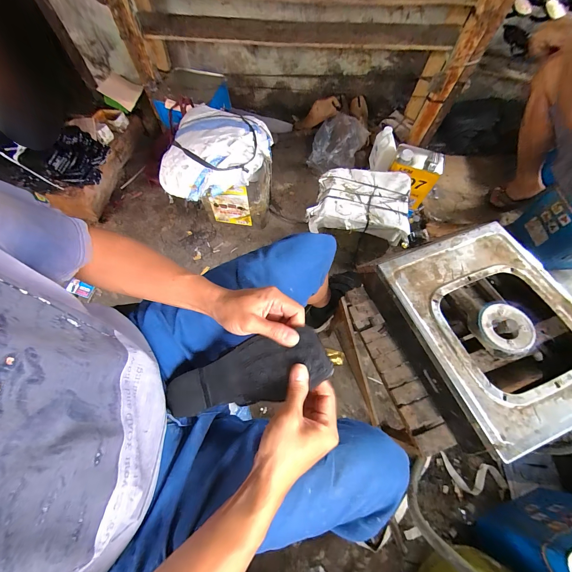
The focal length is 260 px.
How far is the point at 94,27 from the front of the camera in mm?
1042

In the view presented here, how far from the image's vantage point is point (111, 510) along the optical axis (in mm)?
268

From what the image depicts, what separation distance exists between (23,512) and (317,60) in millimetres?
1501

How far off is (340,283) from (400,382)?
1.516ft

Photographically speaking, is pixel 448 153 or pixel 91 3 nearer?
pixel 91 3

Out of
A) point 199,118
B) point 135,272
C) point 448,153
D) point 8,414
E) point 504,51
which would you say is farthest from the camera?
point 448,153

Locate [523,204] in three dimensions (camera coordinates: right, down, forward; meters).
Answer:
(0.946, -0.323, 1.054)

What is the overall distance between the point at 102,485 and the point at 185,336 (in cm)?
20.0

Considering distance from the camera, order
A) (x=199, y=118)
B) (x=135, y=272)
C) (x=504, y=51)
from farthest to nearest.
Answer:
(x=504, y=51)
(x=199, y=118)
(x=135, y=272)

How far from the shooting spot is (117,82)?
1034 mm

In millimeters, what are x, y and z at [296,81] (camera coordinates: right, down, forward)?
(48, -933, 1205)

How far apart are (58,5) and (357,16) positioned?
1138 mm

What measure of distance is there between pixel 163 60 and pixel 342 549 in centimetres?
180.7

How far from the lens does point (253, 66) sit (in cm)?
119.0

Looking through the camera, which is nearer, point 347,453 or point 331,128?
point 347,453

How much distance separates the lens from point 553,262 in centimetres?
96.4

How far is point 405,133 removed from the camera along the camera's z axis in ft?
4.231

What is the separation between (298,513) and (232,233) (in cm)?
94.5

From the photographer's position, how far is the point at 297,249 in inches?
18.25

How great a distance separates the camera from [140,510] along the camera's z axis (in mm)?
307

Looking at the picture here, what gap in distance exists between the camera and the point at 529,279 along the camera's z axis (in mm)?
474

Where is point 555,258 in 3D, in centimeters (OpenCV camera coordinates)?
(96.5, -9.7, 94.7)

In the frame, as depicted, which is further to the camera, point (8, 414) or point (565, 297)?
point (565, 297)
